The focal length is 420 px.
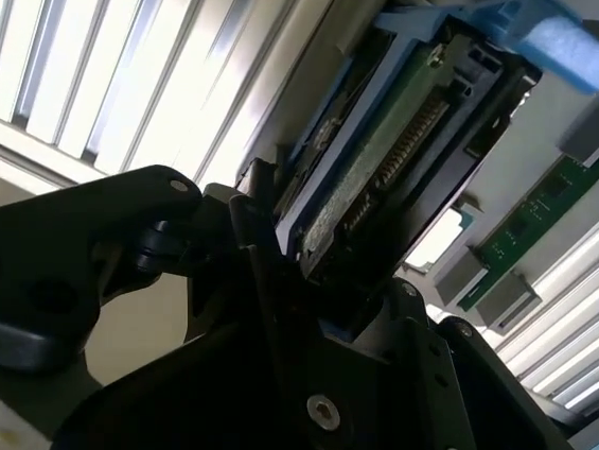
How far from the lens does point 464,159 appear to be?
0.082 meters

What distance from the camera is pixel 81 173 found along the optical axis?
0.247m

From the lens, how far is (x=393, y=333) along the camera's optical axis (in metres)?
0.100

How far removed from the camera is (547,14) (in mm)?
63

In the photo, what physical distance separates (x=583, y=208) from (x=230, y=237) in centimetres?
23.8

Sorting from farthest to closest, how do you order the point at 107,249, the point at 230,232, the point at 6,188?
1. the point at 6,188
2. the point at 230,232
3. the point at 107,249

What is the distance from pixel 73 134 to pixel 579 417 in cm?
44.8

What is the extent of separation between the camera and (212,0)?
0.203m

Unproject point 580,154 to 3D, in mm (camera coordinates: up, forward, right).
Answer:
(37, 221, 146)

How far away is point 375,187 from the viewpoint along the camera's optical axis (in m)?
0.091

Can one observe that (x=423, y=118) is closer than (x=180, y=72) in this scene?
Yes

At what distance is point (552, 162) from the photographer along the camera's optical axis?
23.7 cm

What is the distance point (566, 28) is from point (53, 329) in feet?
0.286

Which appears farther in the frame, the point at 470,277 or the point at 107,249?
the point at 470,277

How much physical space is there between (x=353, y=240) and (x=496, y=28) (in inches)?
1.92

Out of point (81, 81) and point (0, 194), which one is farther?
point (0, 194)

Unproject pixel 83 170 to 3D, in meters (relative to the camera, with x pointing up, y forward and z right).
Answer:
(0.032, 0.246, -0.129)

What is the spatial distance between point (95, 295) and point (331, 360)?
43 millimetres

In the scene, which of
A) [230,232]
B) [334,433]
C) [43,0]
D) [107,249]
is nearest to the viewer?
[334,433]

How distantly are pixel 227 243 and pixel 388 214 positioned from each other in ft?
0.141

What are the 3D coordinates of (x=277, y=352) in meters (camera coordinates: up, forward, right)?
(-0.022, 0.073, -0.004)

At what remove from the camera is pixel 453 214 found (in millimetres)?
242

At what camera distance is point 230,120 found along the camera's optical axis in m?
0.232
